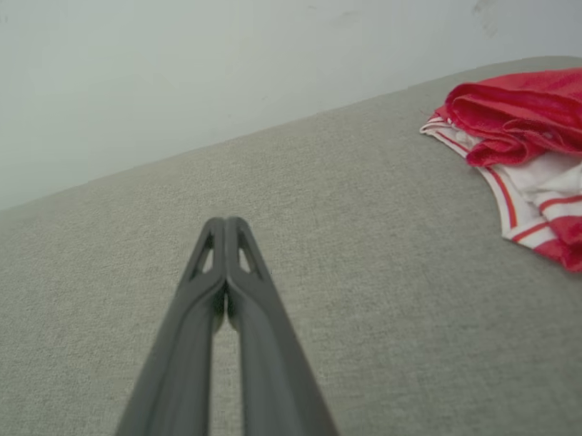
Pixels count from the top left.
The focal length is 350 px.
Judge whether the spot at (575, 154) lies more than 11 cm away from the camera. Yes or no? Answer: yes
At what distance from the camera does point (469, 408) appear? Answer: 16.6 cm
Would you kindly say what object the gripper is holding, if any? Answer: It isn't holding any object.
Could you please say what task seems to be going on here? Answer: Possibly handling or folding cloth.
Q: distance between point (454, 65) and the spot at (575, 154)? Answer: 46.7 cm
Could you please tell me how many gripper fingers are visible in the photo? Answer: There are two gripper fingers visible.
